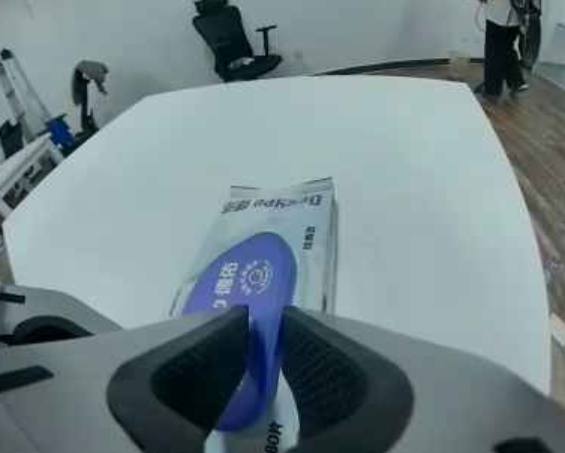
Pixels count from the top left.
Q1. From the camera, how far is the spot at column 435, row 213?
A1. It's about 18.3 centimetres away.

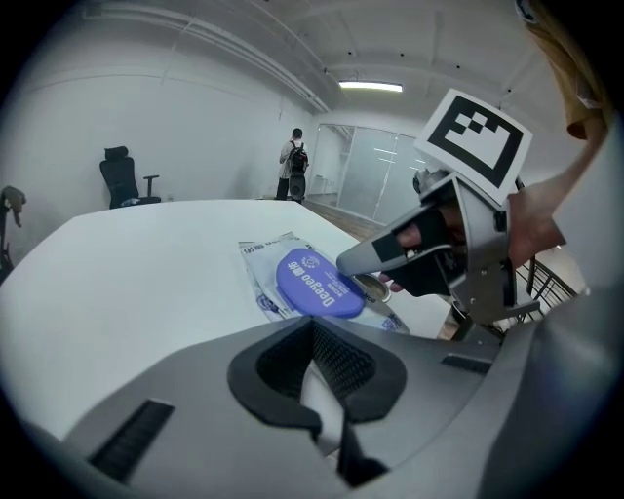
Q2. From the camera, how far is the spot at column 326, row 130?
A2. It's about 359.7 centimetres away.

